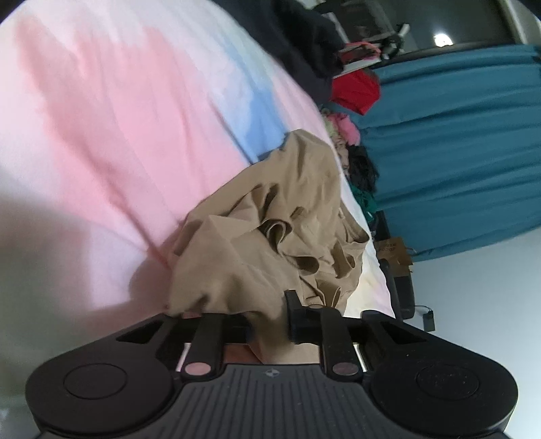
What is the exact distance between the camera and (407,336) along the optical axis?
0.073m

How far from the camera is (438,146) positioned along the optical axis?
1.391m

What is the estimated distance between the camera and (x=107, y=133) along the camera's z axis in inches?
4.69

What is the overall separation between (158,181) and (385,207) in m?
1.911

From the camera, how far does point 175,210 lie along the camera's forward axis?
16.6 cm

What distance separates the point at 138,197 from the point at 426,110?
1.740 metres

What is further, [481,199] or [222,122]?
[481,199]

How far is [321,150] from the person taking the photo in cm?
35.1

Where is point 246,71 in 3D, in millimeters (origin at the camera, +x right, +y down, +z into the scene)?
(-37, -228, 299)

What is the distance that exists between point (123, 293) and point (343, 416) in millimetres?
124

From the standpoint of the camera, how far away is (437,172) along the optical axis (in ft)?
4.967

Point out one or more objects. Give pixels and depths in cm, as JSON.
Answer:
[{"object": "bed", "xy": [101, 118], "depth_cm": 11.4}, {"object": "crumpled tan garment", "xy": [270, 229], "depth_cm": 22.4}]

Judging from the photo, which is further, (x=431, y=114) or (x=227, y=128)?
(x=431, y=114)

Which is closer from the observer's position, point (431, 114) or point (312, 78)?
point (312, 78)

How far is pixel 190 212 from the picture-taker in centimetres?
17.7

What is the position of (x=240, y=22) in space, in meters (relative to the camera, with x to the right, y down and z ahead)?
(-0.054, -0.363, 0.315)

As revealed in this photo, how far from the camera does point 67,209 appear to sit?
0.315 ft

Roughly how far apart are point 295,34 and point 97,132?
0.444 metres
